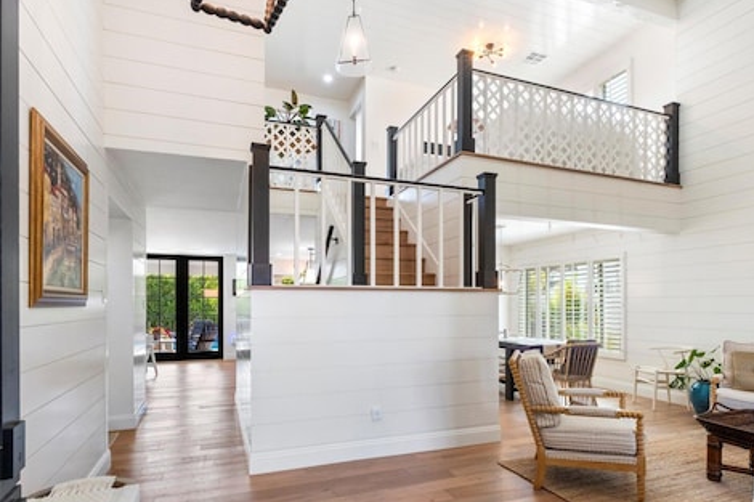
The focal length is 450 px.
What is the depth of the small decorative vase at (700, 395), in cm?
501.6
